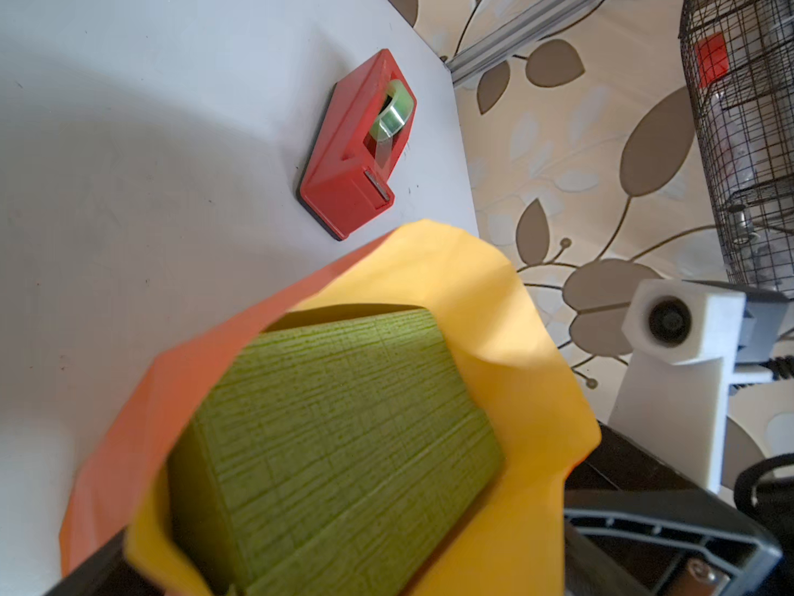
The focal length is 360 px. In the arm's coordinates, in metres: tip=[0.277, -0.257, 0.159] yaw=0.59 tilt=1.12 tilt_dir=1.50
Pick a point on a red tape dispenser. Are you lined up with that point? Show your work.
Red tape dispenser: at (363, 134)
Where the gripper would land, going straight down: (119, 501)
Error right in the image: about 0.111 m
Error up in the image: about 0.255 m
Image right, in the arm's axes = (cos(yaw), sin(yaw)) = (cos(0.59), sin(0.59)) = (0.831, 0.556)
Image up, in the arm's axes = (-sin(yaw), cos(yaw)) = (-0.556, 0.831)
Move = error right * image right + error up * image up = 0.111 * (0.831, 0.556) + 0.255 * (-0.556, 0.831) = (-0.050, 0.274) m
Target = tip + move = (0.277, -0.257) + (-0.050, 0.274) = (0.227, 0.017) m
Distance to move = sqrt((-0.050)^2 + 0.274^2) = 0.279 m
Lined up (within 0.02 m)? 0.279 >= 0.02, so no
